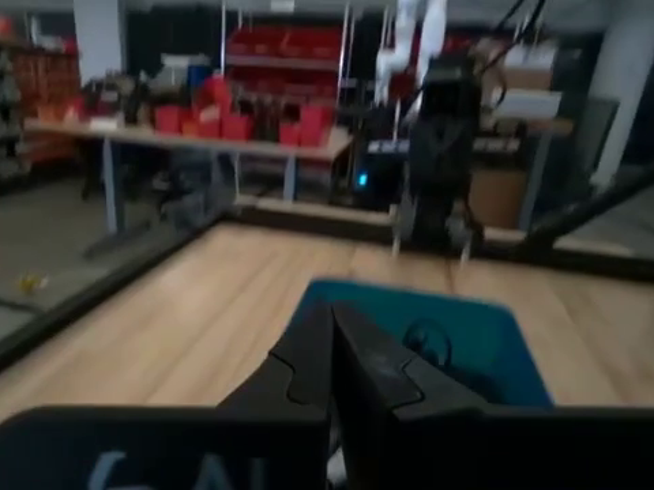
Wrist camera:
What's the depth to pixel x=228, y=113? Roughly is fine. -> 237 cm
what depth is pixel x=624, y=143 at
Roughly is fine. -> 458 cm
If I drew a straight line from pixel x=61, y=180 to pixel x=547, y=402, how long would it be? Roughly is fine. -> 558 cm
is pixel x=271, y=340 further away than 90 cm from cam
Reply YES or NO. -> NO
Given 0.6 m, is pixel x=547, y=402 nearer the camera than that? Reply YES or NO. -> YES
